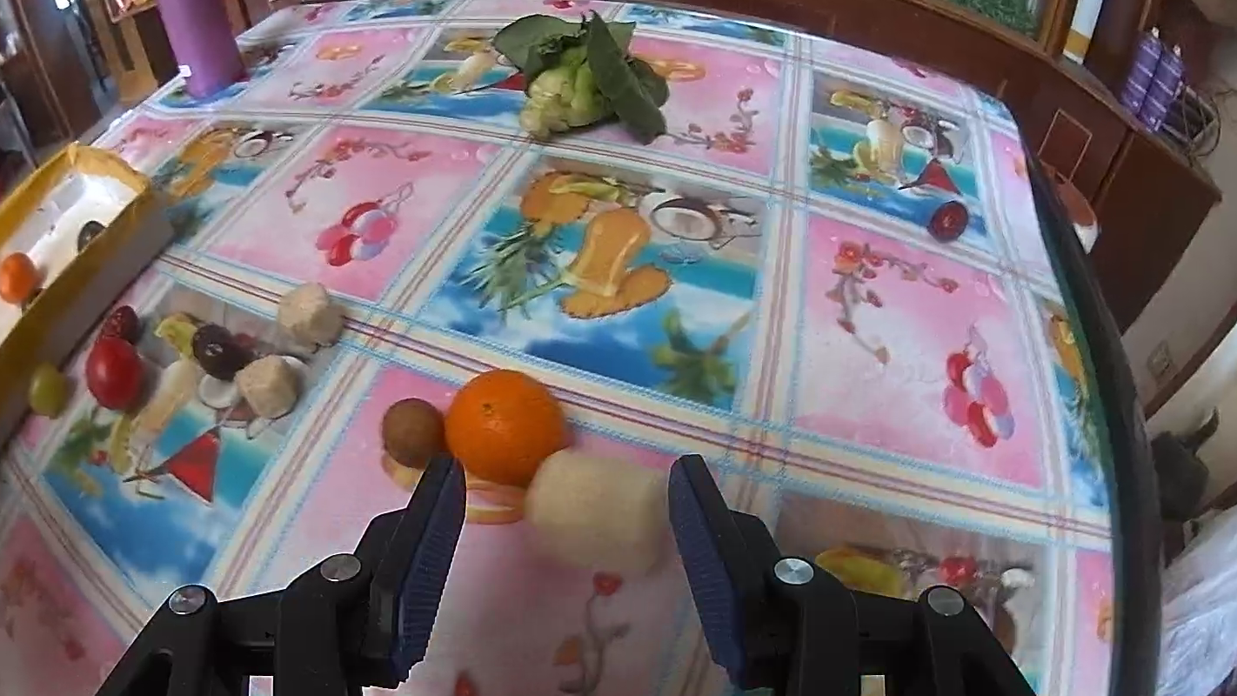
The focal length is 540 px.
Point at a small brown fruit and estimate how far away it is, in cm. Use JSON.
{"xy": [411, 431], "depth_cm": 15.4}
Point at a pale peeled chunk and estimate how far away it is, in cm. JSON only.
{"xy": [598, 510], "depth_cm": 12.8}
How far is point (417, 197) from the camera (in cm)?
25.6
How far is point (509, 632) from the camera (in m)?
0.133
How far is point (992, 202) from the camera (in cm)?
25.1
